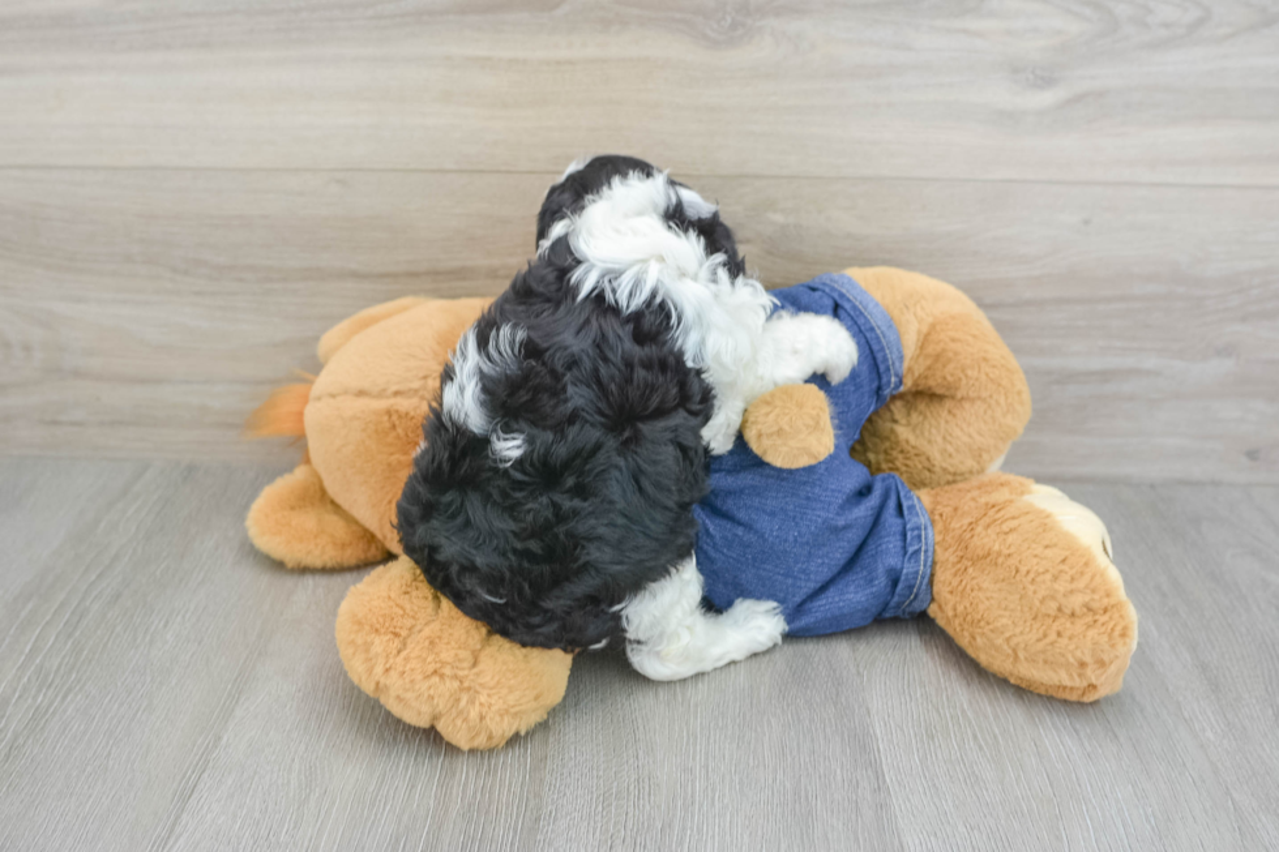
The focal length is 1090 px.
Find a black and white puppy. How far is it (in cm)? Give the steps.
Location: (606, 427)
Opposite edges: (543, 646), (672, 184)
Size in the image = √((672 − 543)² + (646 − 184)²) = 480 px
Actual size ≈ 25.7 cm
Depth = focal length × actual size / size in the image = 1090 × 25.7 / 480 = 58.4 cm
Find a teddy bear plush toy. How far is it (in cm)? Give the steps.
Location: (775, 502)
Opposite edges: (253, 509), (1095, 516)
Size in the image = √((1095 − 253)² + (516 − 509)²) = 842 px
Actual size ≈ 53.1 cm
Depth = focal length × actual size / size in the image = 1090 × 53.1 / 842 = 68.7 cm
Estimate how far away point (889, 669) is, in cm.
69.6
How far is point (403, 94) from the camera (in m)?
0.766
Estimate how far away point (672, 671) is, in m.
0.671
